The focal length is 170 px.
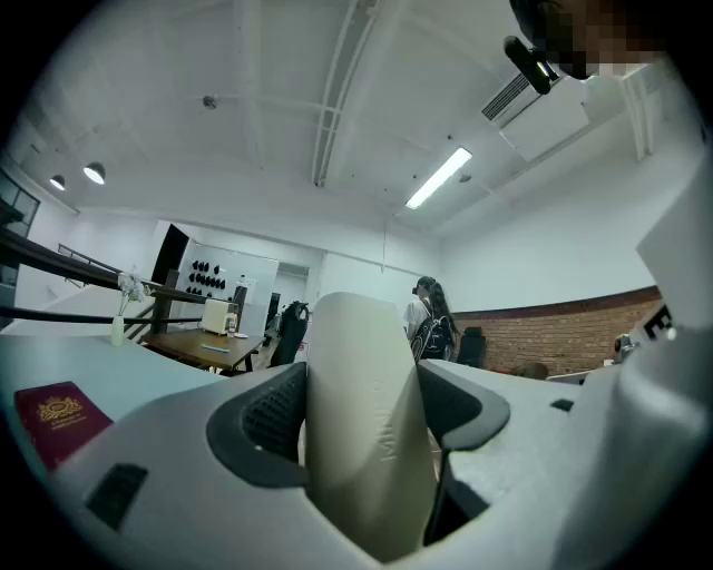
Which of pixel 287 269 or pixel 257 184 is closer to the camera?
pixel 257 184

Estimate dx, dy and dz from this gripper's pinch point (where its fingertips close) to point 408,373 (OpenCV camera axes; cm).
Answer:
(2.5, 0.8, -0.9)

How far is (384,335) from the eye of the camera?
4.42 inches

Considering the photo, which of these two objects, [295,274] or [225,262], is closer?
[225,262]

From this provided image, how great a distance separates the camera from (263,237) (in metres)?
2.520

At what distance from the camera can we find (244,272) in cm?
388.9

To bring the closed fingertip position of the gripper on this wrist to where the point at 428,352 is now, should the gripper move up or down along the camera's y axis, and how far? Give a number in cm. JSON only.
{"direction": "down", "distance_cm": 49.0}

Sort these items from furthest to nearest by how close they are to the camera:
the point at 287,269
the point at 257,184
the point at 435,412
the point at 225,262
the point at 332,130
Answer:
the point at 287,269
the point at 225,262
the point at 257,184
the point at 332,130
the point at 435,412

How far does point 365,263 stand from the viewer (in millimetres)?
2977

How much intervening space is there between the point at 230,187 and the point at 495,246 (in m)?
4.797

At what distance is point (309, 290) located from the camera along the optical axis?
4246 millimetres

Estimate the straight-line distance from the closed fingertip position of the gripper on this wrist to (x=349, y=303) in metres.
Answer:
0.041

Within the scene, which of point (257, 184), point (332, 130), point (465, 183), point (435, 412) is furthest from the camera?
point (257, 184)

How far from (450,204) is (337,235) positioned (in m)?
2.163

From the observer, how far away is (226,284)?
366.8cm

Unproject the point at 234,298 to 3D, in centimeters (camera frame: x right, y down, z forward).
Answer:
(-188.1, 27.6, 219.7)

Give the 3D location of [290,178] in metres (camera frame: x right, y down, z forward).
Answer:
(-1.295, -1.928, 2.755)

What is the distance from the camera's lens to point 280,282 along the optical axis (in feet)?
15.399

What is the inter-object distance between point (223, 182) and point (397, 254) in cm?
357.4

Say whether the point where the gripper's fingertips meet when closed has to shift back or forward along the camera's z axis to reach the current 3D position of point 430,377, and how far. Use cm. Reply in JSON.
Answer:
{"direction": "back", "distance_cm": 2.0}

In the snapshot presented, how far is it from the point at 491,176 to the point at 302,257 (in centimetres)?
433.7

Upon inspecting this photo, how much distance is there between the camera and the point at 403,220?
136.69 inches

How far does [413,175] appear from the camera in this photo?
242.0 centimetres

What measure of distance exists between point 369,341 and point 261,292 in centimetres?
462.2

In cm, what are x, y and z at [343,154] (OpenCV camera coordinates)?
(-23.1, -192.0, 218.7)

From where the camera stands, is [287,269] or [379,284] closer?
[379,284]

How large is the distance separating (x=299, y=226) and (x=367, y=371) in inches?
115.69
